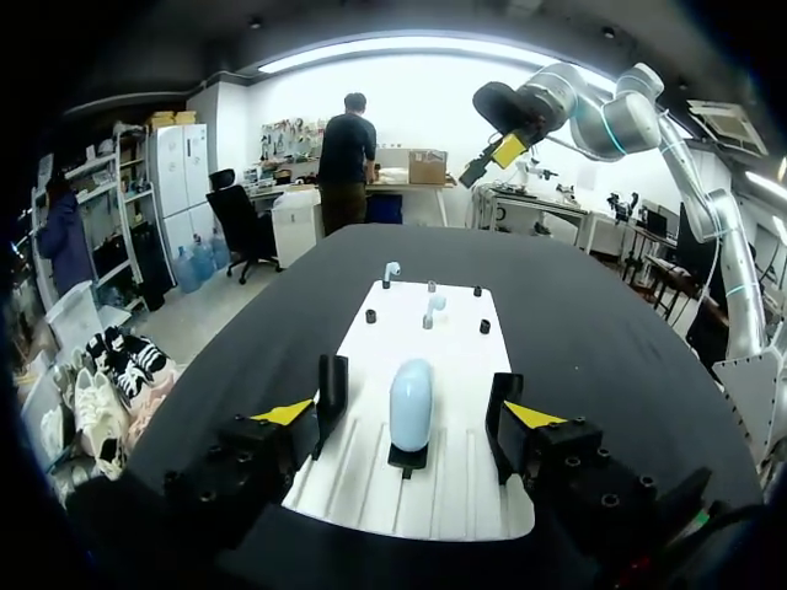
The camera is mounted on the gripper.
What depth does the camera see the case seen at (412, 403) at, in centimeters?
12.4 centimeters

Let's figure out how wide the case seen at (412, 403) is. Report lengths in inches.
0.9 inches

